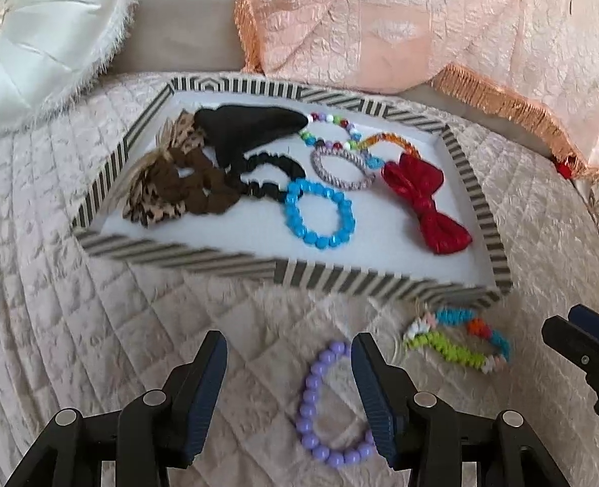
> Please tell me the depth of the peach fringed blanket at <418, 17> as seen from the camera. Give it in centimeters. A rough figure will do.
30 centimetres
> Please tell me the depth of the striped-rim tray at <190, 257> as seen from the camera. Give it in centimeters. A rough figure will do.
17 centimetres
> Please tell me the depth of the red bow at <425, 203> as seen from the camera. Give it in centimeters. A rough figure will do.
24 centimetres
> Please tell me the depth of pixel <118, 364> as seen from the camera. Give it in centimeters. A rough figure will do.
15 centimetres
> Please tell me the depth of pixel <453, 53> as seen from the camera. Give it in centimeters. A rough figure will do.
32 centimetres
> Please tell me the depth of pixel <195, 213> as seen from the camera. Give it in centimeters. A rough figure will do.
22 centimetres
